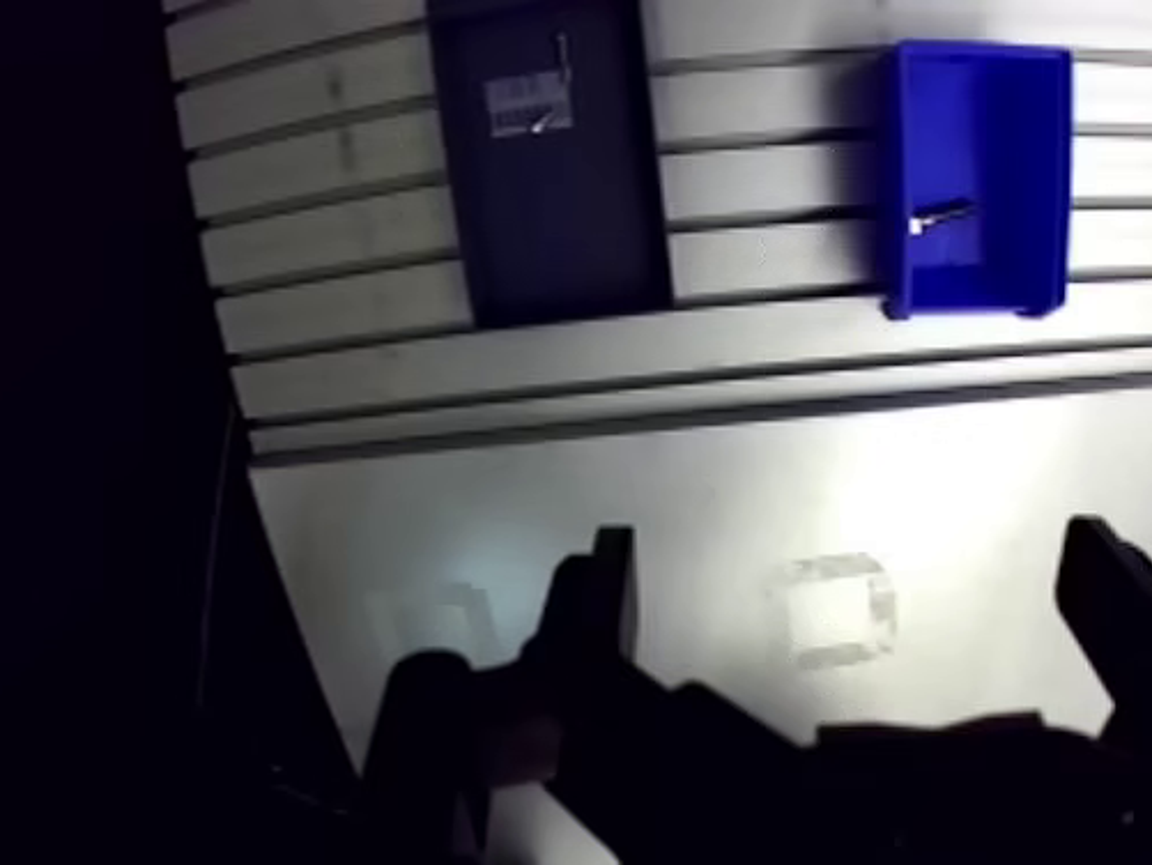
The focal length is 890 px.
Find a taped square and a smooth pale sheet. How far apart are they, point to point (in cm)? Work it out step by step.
Taped square: pixel (835, 613), depth ≈ 63.3 cm
Smooth pale sheet: pixel (716, 507), depth ≈ 60.0 cm
Difference across the image ≈ 12.0 cm
Depth difference = 63.3 - 60.0 = 3.3 cm
Straight-line distance = √(difference across the image² + depth difference²) = √(12.0² + 3.3²) = 12.4 cm
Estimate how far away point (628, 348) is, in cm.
56.9
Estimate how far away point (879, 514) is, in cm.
60.3
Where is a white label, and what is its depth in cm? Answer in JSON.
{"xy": [525, 102], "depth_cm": 50.1}
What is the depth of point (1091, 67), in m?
0.495
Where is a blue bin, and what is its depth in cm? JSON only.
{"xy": [994, 106], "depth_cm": 50.6}
